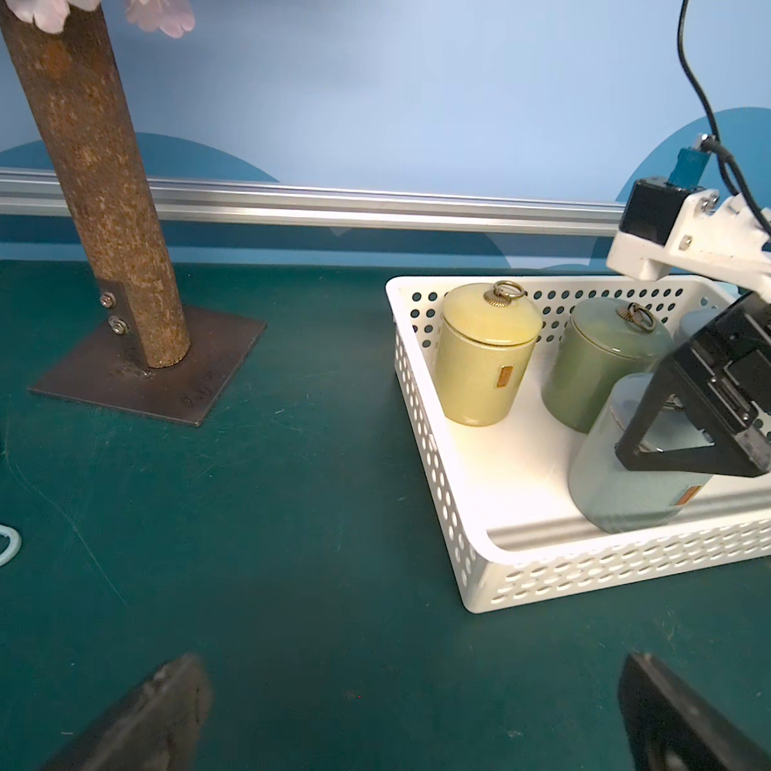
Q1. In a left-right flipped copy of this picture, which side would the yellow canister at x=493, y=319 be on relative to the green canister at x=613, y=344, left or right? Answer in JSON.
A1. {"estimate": "right"}

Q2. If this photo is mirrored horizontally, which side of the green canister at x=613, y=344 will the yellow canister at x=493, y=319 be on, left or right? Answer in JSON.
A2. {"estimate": "right"}

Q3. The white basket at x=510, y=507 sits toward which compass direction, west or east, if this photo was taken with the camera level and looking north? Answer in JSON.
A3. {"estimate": "east"}

